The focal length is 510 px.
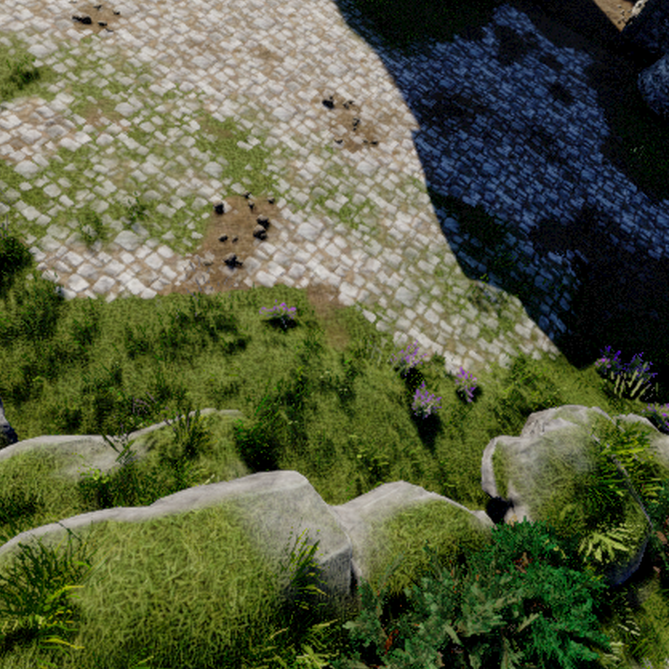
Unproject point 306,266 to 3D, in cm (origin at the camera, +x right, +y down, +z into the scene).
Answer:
(-61, -161, 1163)

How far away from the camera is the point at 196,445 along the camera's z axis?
29.3 feet

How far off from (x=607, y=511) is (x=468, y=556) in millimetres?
2480

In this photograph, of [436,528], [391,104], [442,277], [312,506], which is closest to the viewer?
[312,506]

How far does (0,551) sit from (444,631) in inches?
190

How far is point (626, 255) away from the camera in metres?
14.6

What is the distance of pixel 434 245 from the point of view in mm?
12685

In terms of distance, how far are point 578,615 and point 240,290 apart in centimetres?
801

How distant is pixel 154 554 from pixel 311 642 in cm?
201

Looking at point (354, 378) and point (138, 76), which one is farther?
point (138, 76)

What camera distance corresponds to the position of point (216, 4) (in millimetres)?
14815

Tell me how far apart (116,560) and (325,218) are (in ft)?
28.3

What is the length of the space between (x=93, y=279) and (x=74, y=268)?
457mm

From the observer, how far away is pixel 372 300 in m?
11.6

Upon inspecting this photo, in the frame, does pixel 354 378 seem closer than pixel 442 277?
Yes

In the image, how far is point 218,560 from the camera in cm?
601

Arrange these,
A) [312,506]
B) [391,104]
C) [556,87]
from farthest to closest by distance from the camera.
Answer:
[556,87] > [391,104] > [312,506]

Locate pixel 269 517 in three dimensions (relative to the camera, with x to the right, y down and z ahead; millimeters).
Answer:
(-747, 2130, 6517)

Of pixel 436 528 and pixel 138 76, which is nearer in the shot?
pixel 436 528

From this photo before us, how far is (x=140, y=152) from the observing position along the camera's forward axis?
12.0m

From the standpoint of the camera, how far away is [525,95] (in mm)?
16894

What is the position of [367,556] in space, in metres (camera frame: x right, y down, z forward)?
(0.47, 2.88, 7.25)

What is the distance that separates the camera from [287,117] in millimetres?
13453
